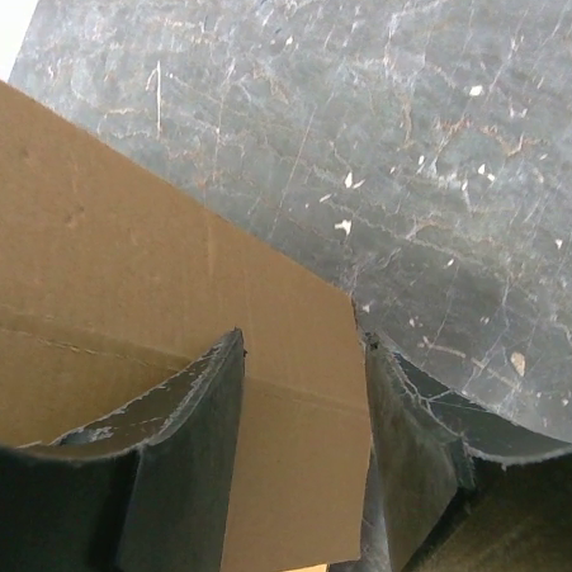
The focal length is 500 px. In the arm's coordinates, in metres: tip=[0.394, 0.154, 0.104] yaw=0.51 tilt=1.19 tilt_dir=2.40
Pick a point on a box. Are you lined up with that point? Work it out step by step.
Box: at (76, 278)
Spot straight below the gripper: (434, 354)
Offset right in the picture ≈ -0.024 m
Offset up in the picture ≈ 0.013 m
Picture right, in the arm's axes = (cos(yaw), sin(yaw)) = (cos(0.51), sin(0.51)) = (0.873, 0.488)
Picture up, in the arm's axes = (-sin(yaw), cos(yaw)) = (-0.488, 0.873)
Move = offset right × picture right + offset up × picture up = -0.024 × (0.873, 0.488) + 0.013 × (-0.488, 0.873) = (-0.027, 0.000) m
Goal = tip + move = (0.394, 0.154) + (-0.027, 0.000) = (0.367, 0.154) m
Length of the move = √((-0.027)² + 0.000²) = 0.027 m
Lined up (within 0.02 m)? 0.027 ≥ 0.02, so no
